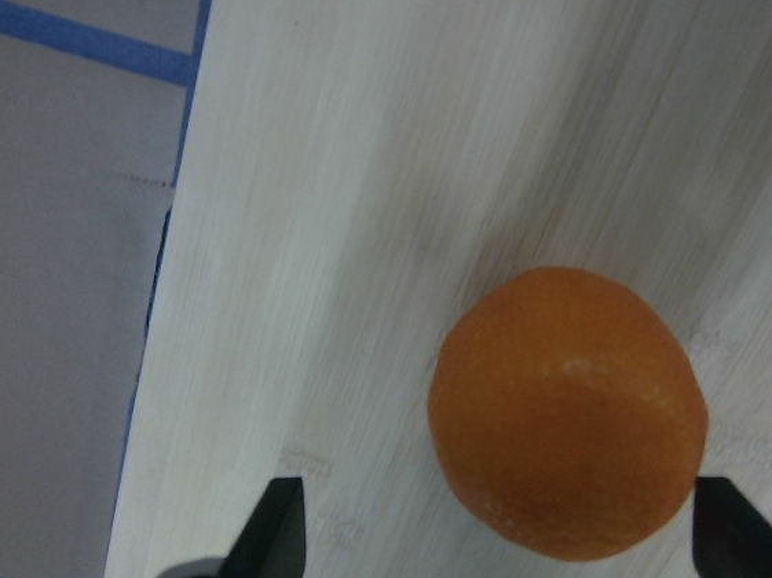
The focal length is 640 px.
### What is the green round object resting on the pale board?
The round object on the board is orange in colour, not green, and it looks like a piece of fruit.

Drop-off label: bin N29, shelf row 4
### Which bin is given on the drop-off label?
Bin N29

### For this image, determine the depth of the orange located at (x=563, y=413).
approx. 0.143 meters

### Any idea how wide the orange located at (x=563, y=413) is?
approx. 0.068 meters

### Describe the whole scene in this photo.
A round orange object sits on a pale, streaky surface that looks like wood. Grey flooring with blue lines is visible along the left side. Dark gripper fingers show at the bottom edge of the photo.

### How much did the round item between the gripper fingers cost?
The photo can't tell.

